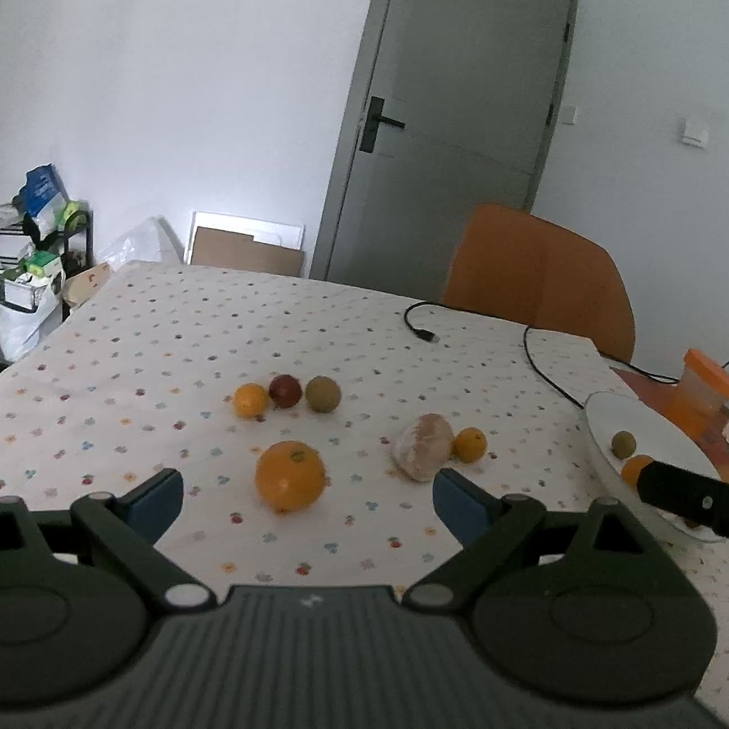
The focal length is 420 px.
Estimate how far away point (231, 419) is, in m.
0.29
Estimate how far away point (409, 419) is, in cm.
32.9
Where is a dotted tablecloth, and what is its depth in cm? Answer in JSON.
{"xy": [119, 392], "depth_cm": 28.5}
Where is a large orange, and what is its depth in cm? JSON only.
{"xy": [290, 474], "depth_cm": 21.9}
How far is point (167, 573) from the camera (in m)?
0.07
